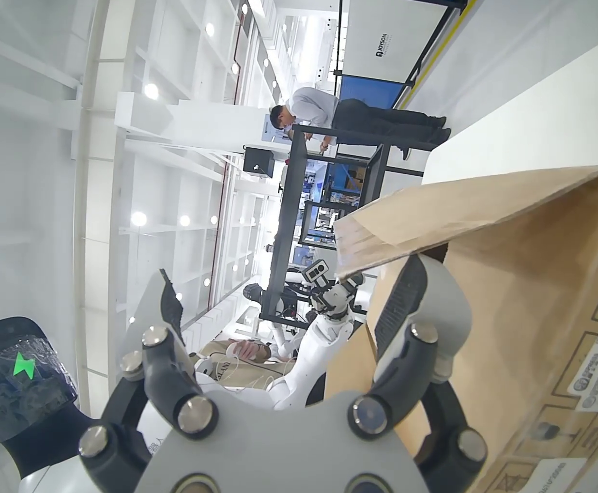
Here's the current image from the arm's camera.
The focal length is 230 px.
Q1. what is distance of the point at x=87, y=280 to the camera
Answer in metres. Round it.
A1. 3.59m

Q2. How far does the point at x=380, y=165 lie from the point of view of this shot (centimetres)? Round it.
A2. 89cm

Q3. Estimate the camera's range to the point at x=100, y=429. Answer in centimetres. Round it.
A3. 6cm

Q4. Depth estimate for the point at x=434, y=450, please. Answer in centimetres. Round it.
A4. 7cm

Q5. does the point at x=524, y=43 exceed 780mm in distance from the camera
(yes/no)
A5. yes

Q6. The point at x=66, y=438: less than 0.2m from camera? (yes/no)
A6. no

